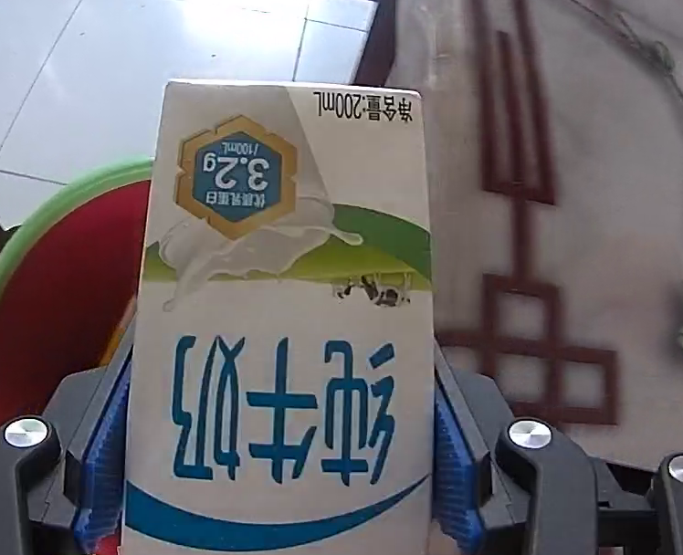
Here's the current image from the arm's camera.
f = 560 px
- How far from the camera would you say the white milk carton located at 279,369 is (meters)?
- About 0.091m from the camera.
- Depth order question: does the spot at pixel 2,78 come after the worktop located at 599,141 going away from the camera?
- Yep
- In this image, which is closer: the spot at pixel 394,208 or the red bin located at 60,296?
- The spot at pixel 394,208.
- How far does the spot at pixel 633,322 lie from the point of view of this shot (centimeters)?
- It's 25.2cm away.
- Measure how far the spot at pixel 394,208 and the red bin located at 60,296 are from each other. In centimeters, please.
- roughly 29.5cm
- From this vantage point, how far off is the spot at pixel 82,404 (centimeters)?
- 8.6cm from the camera.
